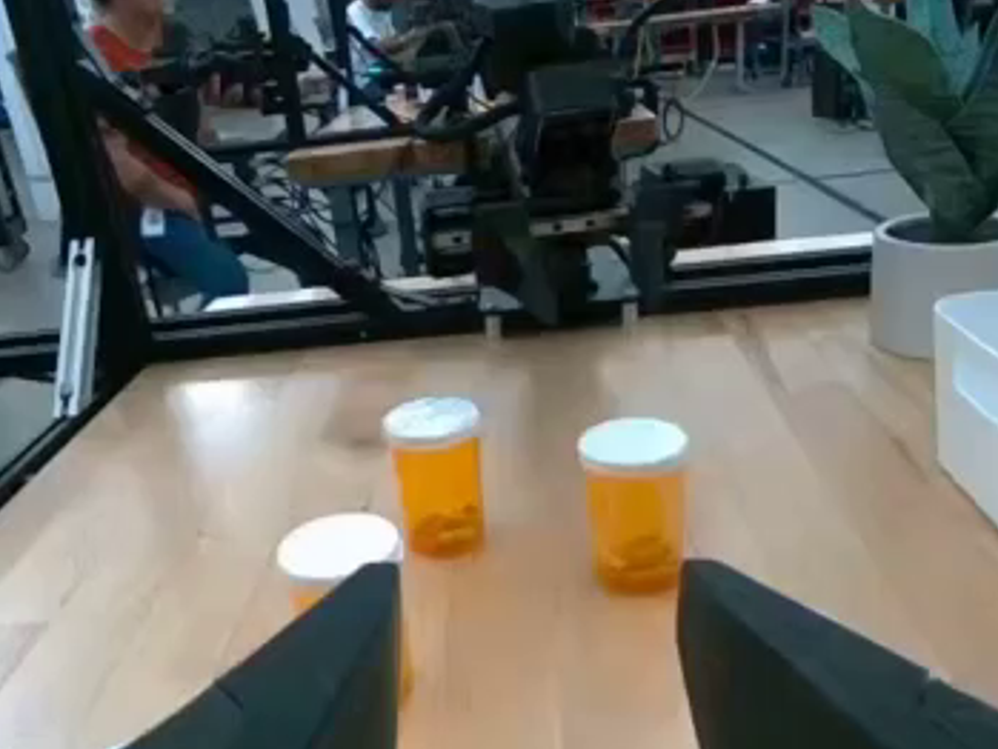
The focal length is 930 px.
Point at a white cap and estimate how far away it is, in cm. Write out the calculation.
Pixel: (633, 444)
Edge pixels: (579, 445), (687, 445)
Size in pixels = 687 - 579 = 108 px
True size ≈ 4.5 cm
Depth = focal length × true size / size in pixels = 930 × 4.5 / 108 = 38.8 cm
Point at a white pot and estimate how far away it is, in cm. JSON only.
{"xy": [925, 273], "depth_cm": 58.3}
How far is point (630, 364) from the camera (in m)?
0.636
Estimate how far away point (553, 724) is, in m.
0.329
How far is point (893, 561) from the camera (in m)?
0.397
